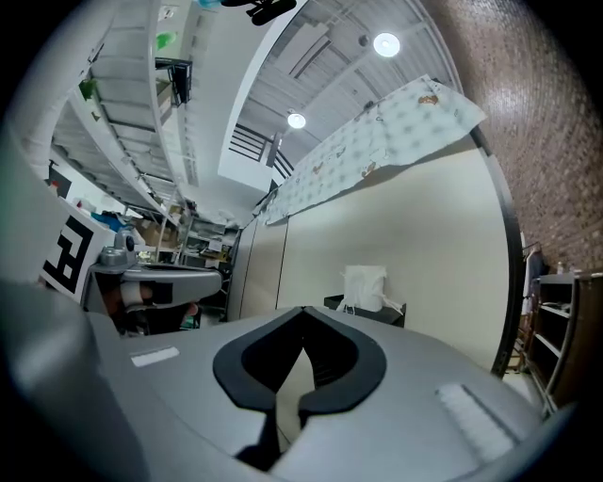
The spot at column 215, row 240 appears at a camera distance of 3.00 metres.
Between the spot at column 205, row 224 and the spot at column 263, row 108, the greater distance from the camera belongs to the spot at column 263, row 108.
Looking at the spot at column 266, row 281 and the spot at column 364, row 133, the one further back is the spot at column 266, row 281.
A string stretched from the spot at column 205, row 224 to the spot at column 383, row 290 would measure 3.62 metres.
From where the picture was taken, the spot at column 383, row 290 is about 0.32 metres away.
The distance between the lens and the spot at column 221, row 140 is 1.60 metres.
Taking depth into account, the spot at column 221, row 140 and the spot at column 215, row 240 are 2.19 metres apart.
